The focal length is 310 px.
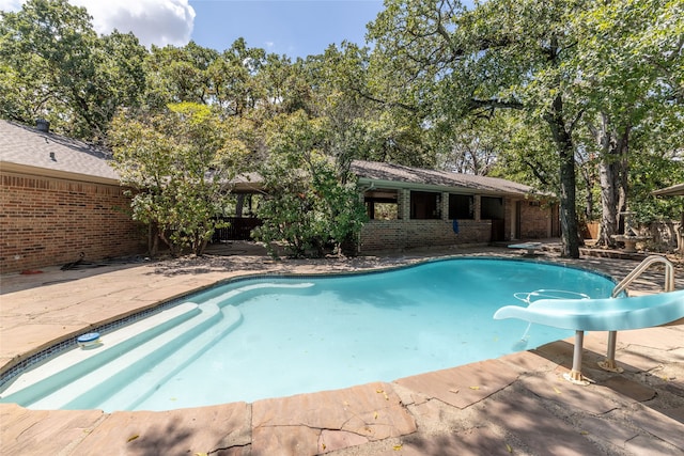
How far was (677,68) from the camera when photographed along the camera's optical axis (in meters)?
6.68

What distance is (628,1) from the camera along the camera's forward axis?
6117mm

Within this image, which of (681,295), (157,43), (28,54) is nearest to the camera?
(681,295)

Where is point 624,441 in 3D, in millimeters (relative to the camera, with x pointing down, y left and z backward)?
(1312, -1735, -1930)

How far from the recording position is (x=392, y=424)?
207cm

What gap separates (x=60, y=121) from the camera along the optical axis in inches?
690

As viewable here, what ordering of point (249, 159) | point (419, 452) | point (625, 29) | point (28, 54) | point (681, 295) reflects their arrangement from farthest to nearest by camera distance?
point (28, 54) > point (249, 159) > point (625, 29) > point (681, 295) > point (419, 452)

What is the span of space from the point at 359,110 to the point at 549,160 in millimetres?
8919

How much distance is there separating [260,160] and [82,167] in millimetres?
4931

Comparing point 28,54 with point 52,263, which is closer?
point 52,263

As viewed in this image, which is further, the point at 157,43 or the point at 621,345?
the point at 157,43

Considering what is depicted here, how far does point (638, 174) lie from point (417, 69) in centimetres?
1410

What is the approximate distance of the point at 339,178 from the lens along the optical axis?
10.5 metres

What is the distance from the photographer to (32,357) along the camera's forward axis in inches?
130

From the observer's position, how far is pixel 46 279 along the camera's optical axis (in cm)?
681

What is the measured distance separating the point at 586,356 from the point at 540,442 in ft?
5.67

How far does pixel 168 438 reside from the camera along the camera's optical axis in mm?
1925

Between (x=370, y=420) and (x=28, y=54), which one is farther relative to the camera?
(x=28, y=54)

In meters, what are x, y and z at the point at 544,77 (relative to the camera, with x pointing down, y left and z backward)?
(-3.86, -5.19, -8.05)

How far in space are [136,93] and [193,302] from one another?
1553 cm

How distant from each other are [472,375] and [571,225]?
35.9 feet

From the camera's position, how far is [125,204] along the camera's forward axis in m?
10.6

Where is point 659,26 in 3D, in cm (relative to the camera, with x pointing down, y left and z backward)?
(-364, -572, -566)
